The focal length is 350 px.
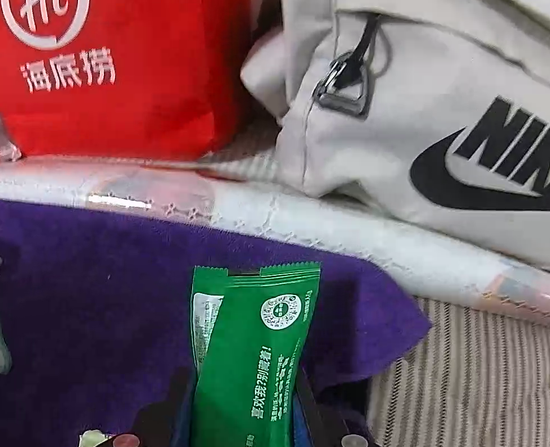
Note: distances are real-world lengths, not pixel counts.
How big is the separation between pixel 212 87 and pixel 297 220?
114mm

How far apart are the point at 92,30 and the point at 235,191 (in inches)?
5.94

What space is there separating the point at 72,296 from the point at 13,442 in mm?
96

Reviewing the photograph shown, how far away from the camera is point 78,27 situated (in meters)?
0.184

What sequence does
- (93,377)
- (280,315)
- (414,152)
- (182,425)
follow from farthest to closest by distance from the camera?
1. (414,152)
2. (93,377)
3. (280,315)
4. (182,425)

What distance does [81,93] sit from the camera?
0.225 m

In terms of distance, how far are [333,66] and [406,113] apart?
4.9cm

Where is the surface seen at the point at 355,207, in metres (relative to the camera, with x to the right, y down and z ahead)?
(0.047, -0.010, 0.202)

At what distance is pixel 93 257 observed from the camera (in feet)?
0.630

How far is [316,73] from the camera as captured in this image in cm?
19.4

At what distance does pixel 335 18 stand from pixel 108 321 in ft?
0.719

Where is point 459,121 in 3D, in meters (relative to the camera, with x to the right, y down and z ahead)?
(0.098, -0.058, 0.164)

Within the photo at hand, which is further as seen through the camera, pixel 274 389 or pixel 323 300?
pixel 323 300

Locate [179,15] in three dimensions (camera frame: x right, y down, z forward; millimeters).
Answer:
(-53, -131, 181)

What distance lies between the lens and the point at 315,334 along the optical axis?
15.3cm

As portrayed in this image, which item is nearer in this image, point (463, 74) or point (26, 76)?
point (463, 74)

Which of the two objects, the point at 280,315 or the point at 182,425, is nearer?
the point at 182,425

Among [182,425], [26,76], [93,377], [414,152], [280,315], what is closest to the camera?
[182,425]

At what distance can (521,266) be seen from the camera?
179 millimetres

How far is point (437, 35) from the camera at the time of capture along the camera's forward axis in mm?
154

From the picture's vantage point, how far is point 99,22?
18.2cm

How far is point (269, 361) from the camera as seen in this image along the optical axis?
0.110 meters

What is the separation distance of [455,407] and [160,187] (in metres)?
0.215
